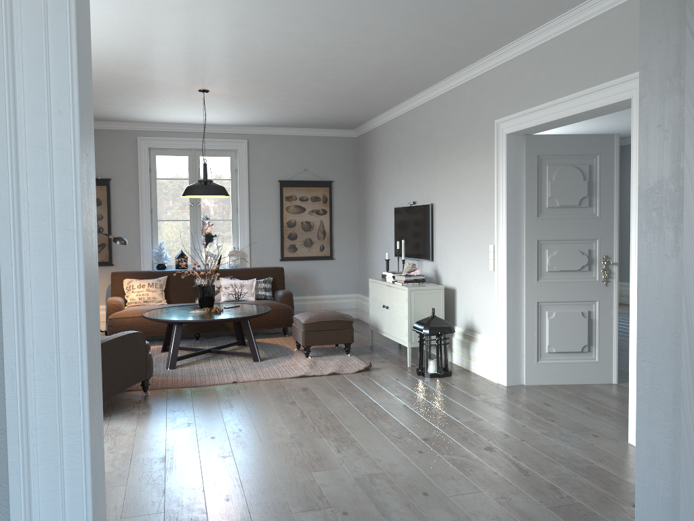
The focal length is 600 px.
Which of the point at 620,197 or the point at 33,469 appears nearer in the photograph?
the point at 33,469

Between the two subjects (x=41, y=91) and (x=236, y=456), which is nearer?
(x=41, y=91)

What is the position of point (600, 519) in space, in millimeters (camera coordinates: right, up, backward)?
(1137, -1179, -2693)

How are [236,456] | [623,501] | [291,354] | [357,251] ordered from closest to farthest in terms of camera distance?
[623,501]
[236,456]
[291,354]
[357,251]

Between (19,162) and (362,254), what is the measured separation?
762 centimetres

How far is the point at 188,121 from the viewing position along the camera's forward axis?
7.85m

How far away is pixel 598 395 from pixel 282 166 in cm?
531

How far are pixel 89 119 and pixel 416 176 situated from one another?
18.5 ft

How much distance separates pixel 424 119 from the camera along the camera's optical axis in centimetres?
645

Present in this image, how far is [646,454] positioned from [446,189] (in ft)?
14.6

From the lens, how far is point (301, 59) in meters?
5.03

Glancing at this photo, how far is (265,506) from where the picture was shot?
9.41 feet

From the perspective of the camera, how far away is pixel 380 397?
15.3ft

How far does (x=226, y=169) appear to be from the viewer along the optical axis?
8313 mm

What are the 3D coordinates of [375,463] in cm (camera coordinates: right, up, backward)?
(16, -116, -337)

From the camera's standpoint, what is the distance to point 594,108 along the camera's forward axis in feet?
12.7

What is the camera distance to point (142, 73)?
213 inches

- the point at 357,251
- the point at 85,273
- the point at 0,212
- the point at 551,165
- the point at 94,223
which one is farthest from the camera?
the point at 357,251

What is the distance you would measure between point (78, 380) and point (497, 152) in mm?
4368

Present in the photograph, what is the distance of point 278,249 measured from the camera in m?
8.51

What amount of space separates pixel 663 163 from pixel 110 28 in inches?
151

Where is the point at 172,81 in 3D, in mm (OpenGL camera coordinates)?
(-1656, 1664, -5704)

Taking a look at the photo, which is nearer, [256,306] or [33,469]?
[33,469]
